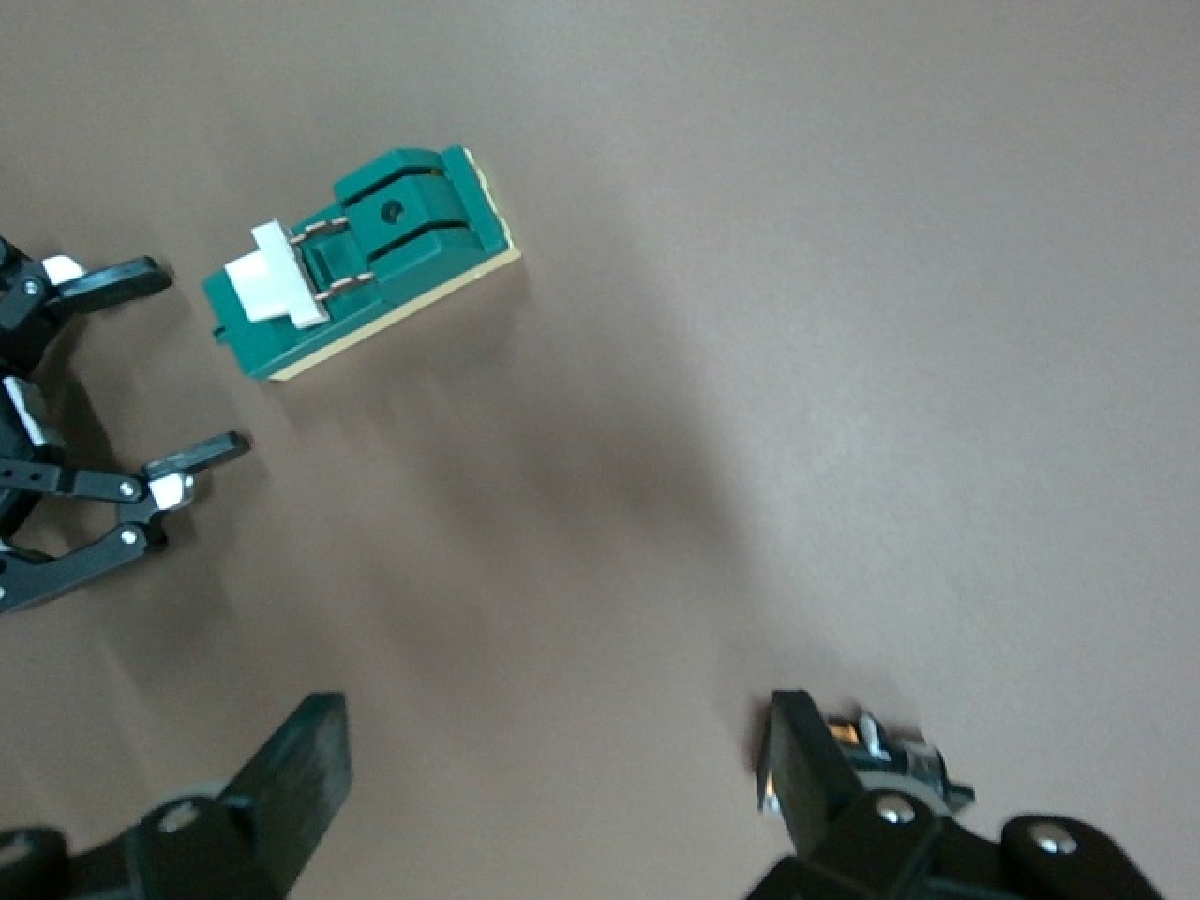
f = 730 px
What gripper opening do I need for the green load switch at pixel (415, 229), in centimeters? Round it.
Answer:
A grasp on the green load switch at pixel (415, 229) requires a jaw opening of about 5 cm.
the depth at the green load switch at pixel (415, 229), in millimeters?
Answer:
In this image, the depth of the green load switch at pixel (415, 229) is roughly 262 mm.
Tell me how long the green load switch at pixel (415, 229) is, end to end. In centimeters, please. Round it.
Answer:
Measured end to end, the green load switch at pixel (415, 229) is approximately 13 cm.
